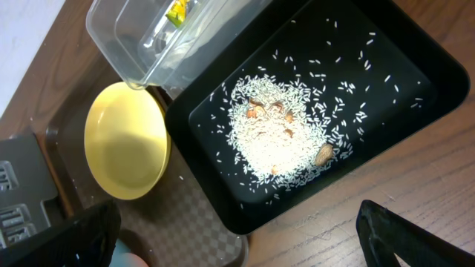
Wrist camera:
**What horizontal-and-vertical displacement aligns the gripper with the black tray @ (291,29)? A rough figure will do. Answer in a sentence.**
Shift 65 mm right and 64 mm up.

**How far forward along the gripper's axis does the black tray @ (291,29) sit relative to the gripper's fingertips? A rough figure will do. Tell me briefly.**
Roughly 239 mm.

